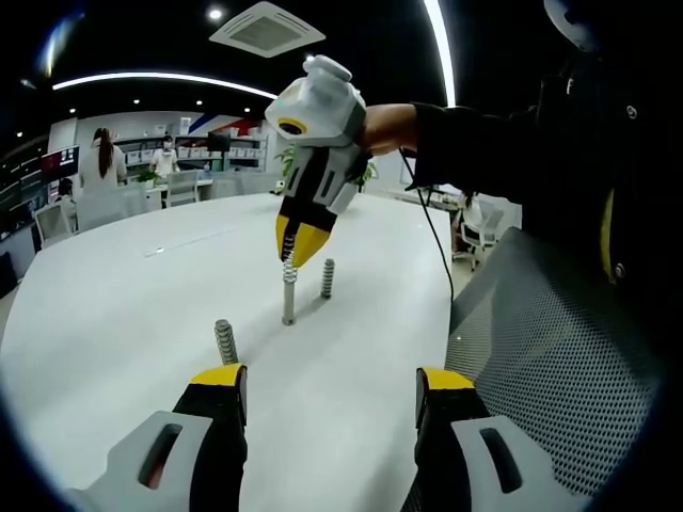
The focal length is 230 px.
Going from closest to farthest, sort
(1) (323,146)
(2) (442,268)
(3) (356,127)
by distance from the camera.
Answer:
1. (3) (356,127)
2. (1) (323,146)
3. (2) (442,268)

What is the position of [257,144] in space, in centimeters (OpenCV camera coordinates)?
(-217.6, -331.2, 530.7)

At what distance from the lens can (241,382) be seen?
8.3 centimetres

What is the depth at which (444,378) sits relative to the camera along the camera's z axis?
0.290 feet

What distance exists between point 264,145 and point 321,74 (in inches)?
258.92

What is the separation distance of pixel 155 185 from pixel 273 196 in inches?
106.71

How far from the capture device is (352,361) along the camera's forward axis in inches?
8.68

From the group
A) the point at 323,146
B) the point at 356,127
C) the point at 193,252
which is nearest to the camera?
the point at 356,127

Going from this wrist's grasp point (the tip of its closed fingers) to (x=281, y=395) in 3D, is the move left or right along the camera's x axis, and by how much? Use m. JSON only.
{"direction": "left", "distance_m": 0.052}

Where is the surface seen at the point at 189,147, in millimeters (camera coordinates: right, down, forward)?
(-3368, -2680, 3834)

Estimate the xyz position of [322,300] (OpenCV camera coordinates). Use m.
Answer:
(-0.020, 0.051, 0.322)

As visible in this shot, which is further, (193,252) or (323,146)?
(193,252)

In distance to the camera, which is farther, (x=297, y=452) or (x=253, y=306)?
(x=253, y=306)

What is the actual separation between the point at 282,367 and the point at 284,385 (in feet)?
0.07

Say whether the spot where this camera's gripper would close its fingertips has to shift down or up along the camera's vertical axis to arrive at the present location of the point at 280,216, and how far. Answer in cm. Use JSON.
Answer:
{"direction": "up", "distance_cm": 11.2}

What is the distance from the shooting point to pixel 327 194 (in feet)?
0.66

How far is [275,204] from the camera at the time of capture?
106.2cm

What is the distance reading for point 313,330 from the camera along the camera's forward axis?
261mm

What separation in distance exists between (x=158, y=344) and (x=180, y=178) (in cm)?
304.6

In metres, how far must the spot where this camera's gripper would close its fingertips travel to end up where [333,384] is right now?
0.09

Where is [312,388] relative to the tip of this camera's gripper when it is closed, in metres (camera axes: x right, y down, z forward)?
(-0.026, 0.054, 0.067)

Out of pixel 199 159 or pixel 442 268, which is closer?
pixel 442 268

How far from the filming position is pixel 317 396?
17.5 cm

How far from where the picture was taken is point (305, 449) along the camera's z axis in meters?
0.12

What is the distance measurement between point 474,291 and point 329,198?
0.898ft

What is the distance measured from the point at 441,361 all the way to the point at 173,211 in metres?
1.09

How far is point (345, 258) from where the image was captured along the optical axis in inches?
18.93
